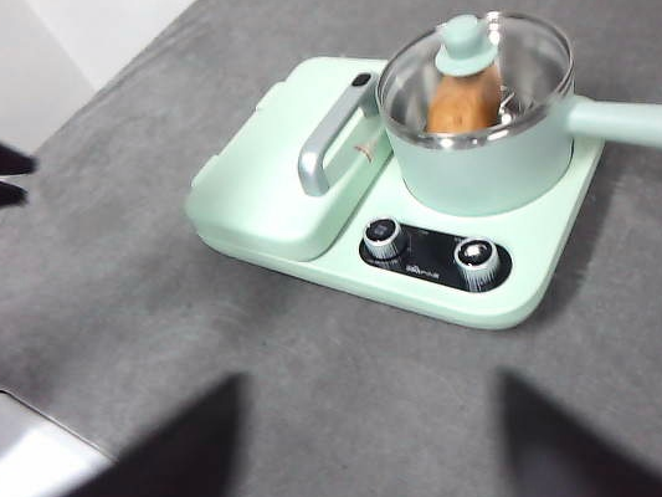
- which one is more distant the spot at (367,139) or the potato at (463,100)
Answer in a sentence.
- Comparing the spot at (367,139) with the potato at (463,100), the object at greater depth is the spot at (367,139).
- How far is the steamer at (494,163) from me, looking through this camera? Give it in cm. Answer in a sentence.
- The depth of the steamer at (494,163) is 42.5 cm.
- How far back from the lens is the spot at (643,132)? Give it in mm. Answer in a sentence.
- From the viewpoint of this photo, the spot at (643,132) is 397 mm away.
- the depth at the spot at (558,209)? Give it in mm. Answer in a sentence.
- The spot at (558,209) appears at a camera distance of 448 mm.
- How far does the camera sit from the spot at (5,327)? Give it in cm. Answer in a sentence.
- The spot at (5,327) lies at roughly 67.0 cm from the camera.
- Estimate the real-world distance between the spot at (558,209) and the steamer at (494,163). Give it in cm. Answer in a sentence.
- The segment joining the spot at (558,209) and the steamer at (494,163) has a length of 7.2 cm.
